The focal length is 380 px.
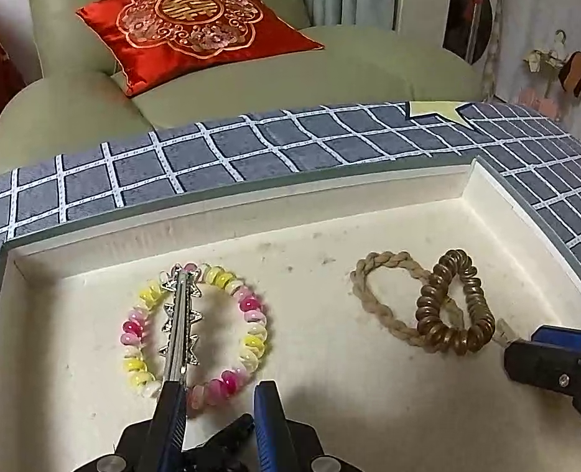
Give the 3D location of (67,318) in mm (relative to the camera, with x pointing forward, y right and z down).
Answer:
(156, -105, 37)

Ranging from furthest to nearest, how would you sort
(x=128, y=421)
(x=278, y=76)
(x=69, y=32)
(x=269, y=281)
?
(x=69, y=32) → (x=278, y=76) → (x=269, y=281) → (x=128, y=421)

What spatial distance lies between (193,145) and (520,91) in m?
2.34

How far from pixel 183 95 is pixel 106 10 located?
37.5 centimetres

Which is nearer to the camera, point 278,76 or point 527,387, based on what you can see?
point 527,387

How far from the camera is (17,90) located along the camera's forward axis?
3.242ft

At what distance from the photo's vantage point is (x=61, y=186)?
0.795 ft

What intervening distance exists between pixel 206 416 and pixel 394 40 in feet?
3.06

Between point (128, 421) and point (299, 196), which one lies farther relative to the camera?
point (299, 196)

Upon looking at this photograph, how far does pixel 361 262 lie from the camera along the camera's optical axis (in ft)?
0.62

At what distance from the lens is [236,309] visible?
16.7 cm

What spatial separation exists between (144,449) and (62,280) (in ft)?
0.44

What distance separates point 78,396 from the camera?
0.13 meters

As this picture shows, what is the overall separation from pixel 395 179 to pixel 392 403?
130mm

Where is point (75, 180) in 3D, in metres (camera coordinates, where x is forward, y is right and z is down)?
(0.248, -0.154, -0.046)

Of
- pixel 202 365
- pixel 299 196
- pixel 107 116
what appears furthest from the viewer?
pixel 107 116

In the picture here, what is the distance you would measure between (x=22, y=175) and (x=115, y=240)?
5.98 inches

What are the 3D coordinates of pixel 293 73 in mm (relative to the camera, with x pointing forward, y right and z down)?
(651, 15, -294)

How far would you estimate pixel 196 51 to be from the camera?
2.152 feet

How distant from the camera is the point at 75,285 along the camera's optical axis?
17.1 centimetres

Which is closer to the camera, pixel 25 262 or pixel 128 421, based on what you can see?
pixel 128 421

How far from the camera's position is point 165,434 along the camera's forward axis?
80 millimetres

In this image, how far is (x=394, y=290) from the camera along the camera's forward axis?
186 mm
